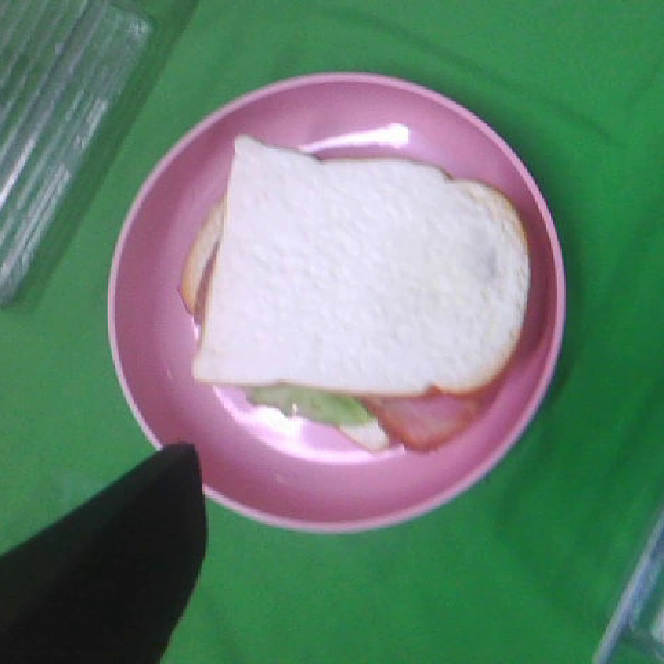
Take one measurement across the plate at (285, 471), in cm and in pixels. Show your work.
Physical size: about 20.2 cm
Opposite edges: (170, 149), (506, 453)
Size in the image = sqrt((506 - 170)^2 + (453 - 149)^2) = 453 px
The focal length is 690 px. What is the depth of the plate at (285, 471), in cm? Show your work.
Depth = focal length * physical size / size in the image = 690 * 20.2 / 453 = 30.8 cm
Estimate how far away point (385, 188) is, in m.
0.29
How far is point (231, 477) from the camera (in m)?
0.31
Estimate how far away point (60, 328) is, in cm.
35.1
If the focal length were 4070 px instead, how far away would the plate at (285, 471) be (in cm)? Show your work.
Depth = focal length * physical size / size in the image = 4070 * 20.2 / 453 = 181.5 cm
